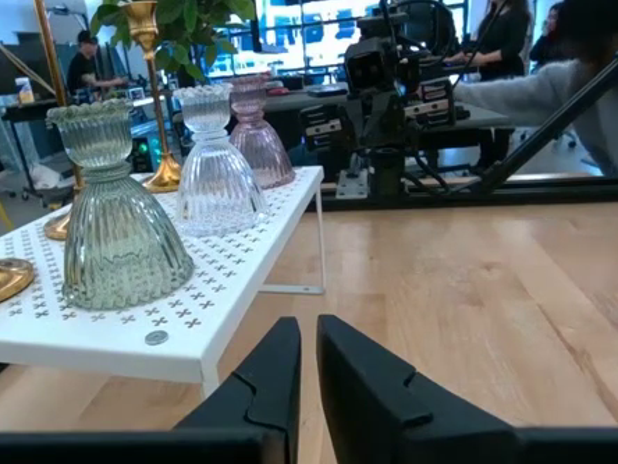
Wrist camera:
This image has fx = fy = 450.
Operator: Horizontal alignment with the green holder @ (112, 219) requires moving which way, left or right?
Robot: left
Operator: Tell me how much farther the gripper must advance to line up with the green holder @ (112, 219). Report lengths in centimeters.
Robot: 11.1
